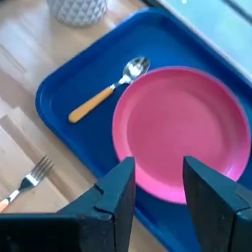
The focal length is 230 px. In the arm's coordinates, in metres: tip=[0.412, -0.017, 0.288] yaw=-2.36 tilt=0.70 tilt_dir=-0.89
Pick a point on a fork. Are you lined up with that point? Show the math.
Fork: pixel (24, 185)
Where the gripper would land if it went straight down: (131, 195)
Offset right in the picture ≈ -0.178 m
Offset up in the picture ≈ 0.012 m
Picture right, in the arm's axes = (cos(yaw), sin(yaw)) = (cos(-2.36), sin(-2.36)) = (-0.710, -0.704)
Picture up, in the arm's axes = (-sin(yaw), cos(yaw)) = (0.704, -0.710)
Move = offset right × picture right + offset up × picture up = -0.178 × (-0.710, -0.704) + 0.012 × (0.704, -0.710) = (0.135, 0.117) m
Goal = tip + move = (0.412, -0.017) + (0.135, 0.117) = (0.547, 0.100) m
Length of the move = √(0.135² + 0.117²) = 0.179 m
Lined up (within 0.02 m)? 0.179 ≥ 0.02, so no
